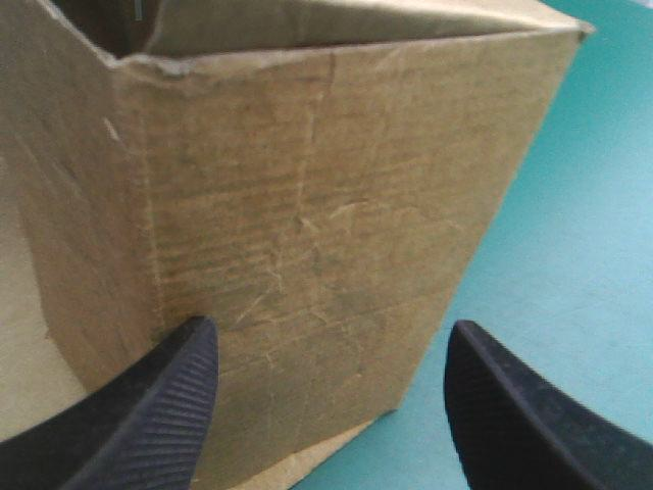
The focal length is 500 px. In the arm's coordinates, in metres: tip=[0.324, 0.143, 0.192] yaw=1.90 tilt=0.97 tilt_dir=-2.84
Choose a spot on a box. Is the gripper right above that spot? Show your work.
Box: pixel (289, 170)
Going straight down, the gripper lands at: (317, 450)
Error right in the image: about -0.012 m
Error up in the image: about 0.025 m
Image right, in the arm's axes = (cos(yaw), sin(yaw)) = (cos(1.90), sin(1.90)) = (-0.323, 0.946)
Image up, in the arm's axes = (-sin(yaw), cos(yaw)) = (-0.946, -0.323)
Move = error right * image right + error up * image up = -0.012 * (-0.323, 0.946) + 0.025 * (-0.946, -0.323) = (-0.020, -0.019) m
New position = tip + move = (0.324, 0.143) + (-0.020, -0.019) = (0.304, 0.124) m
Distance to move = sqrt((-0.020)^2 + (-0.019)^2) = 0.028 m
Lined up (within 0.02 m)? 0.028 >= 0.02, so no
